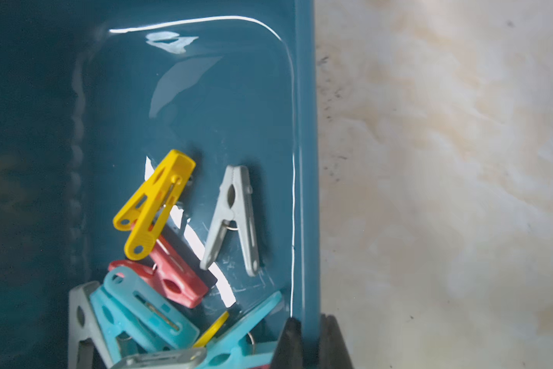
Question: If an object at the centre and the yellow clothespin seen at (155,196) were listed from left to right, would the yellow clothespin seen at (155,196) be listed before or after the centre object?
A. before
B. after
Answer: A. before

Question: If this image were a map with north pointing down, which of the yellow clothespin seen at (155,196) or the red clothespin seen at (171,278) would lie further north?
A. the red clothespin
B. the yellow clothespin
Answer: A. the red clothespin

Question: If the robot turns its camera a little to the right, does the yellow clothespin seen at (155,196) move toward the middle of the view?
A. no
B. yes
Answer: A. no

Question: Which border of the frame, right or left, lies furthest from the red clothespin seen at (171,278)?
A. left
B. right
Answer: B. right

